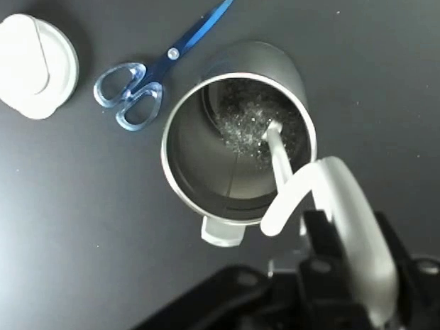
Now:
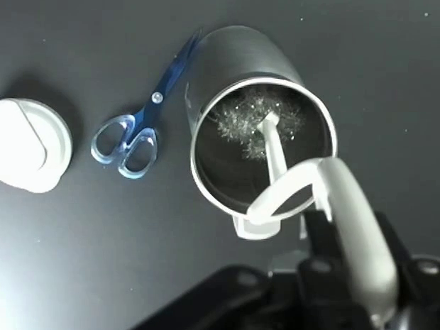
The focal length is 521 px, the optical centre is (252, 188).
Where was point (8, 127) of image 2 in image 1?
[18, 43]
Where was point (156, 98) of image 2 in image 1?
[172, 54]
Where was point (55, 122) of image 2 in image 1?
[65, 50]
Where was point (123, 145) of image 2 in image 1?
[127, 93]
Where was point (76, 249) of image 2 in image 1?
[53, 189]
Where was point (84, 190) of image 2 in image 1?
[77, 130]
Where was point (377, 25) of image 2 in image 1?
[411, 36]
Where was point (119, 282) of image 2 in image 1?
[87, 235]
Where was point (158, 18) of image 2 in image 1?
out of view
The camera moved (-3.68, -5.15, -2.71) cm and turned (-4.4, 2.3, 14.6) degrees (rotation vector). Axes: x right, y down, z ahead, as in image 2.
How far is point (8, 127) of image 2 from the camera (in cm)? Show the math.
Same point in image 1: (18, 43)
Lens distortion: small
Corrected for the turn = (18, 43) rotated by (4.4, -2.3, -14.6) degrees = (-48, 66)
Disparity in y = 66 - 127 = -61 px
Pixels from centre = 66 - 188 = -122 px
Depth = (focal length × move down - pixels from centre × move ahead) / disparity = (521 × (-5.15) - (-122) × (-2.71)) / (-61) = (-2683.15 - 330.62) / (-61) = -3013.77 / (-61) = 49.4 cm
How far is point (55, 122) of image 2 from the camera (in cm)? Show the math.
Same point in image 1: (65, 50)
Lens distortion: small
Corrected for the turn = (65, 50) rotated by (4.4, -2.3, -14.6) degrees = (2, 61)
Disparity in y = 61 - 122 = -61 px
Pixels from centre = 61 - 188 = -127 px
Depth = (focal length × move down - pixels from centre × move ahead) / disparity = (521 × (-5.15) - (-127) × (-2.71)) / (-61) = (-2683.15 - 344.17) / (-61) = -3027.32 / (-61) = 49.6 cm
